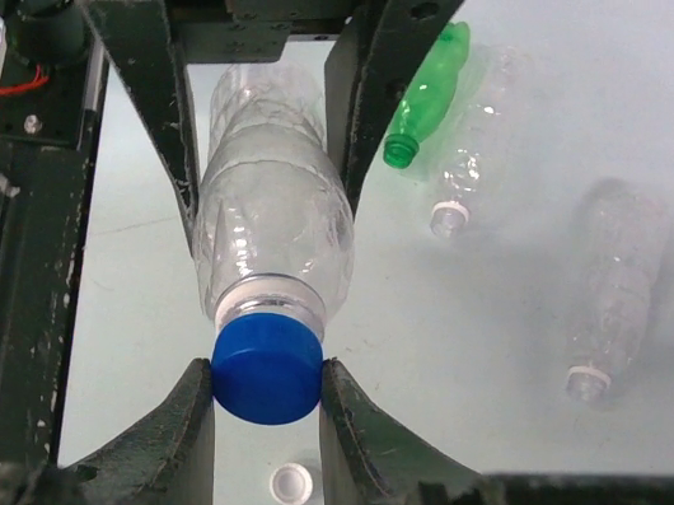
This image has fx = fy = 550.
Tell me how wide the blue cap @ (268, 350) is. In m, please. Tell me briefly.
The blue cap @ (268, 350) is approximately 0.027 m in width.
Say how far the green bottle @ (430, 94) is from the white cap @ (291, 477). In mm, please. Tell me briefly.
A string stretched from the green bottle @ (430, 94) to the white cap @ (291, 477) would measure 356 mm.
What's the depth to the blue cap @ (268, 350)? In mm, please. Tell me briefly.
Along the camera's viewing axis, the blue cap @ (268, 350) is 133 mm out.
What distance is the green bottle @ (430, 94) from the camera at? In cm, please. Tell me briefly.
The green bottle @ (430, 94) appears at a camera distance of 49.5 cm.
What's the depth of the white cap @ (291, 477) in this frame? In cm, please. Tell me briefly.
The white cap @ (291, 477) is at a depth of 41.2 cm.
